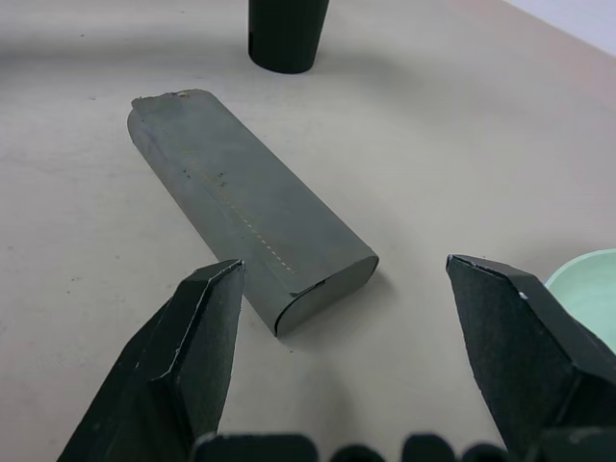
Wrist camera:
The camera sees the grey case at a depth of sixteen centimetres.
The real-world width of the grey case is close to five centimetres.
